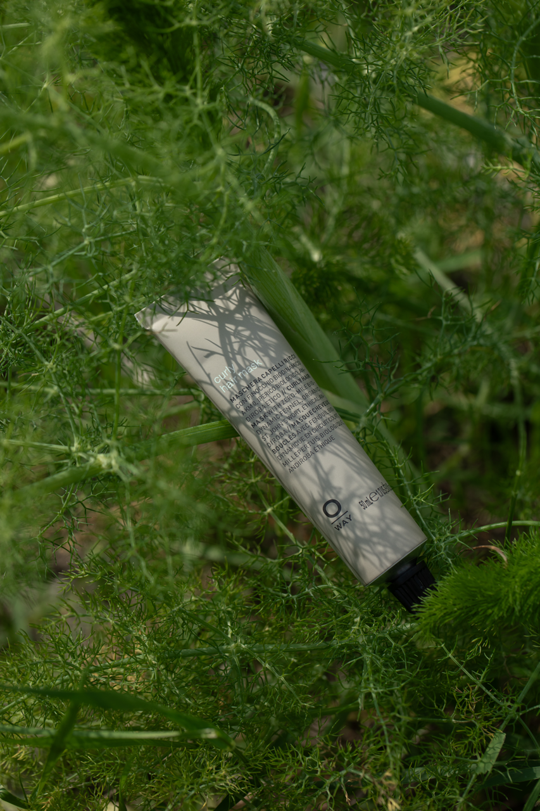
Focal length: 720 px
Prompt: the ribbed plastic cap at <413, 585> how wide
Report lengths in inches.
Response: ~0.8 in.

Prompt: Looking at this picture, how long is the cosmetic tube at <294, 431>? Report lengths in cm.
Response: ~14.8 cm.

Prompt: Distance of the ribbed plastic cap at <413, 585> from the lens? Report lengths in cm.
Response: ~29.6 cm.

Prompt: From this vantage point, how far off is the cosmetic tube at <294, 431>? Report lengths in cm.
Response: ~28.1 cm.

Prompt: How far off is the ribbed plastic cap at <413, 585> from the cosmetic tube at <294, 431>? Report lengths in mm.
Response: ~82 mm.

